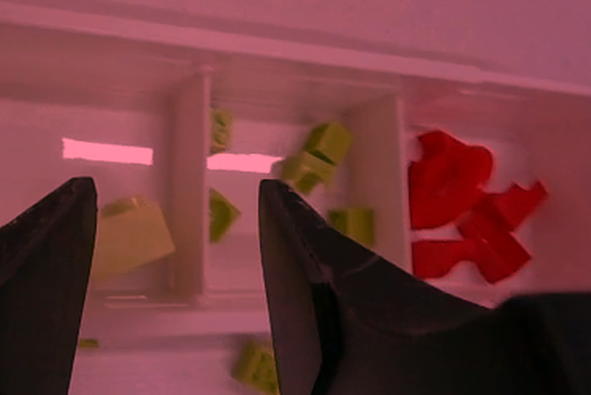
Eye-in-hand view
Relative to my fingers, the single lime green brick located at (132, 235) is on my left.
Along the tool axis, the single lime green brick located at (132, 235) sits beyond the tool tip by 2.4 cm.
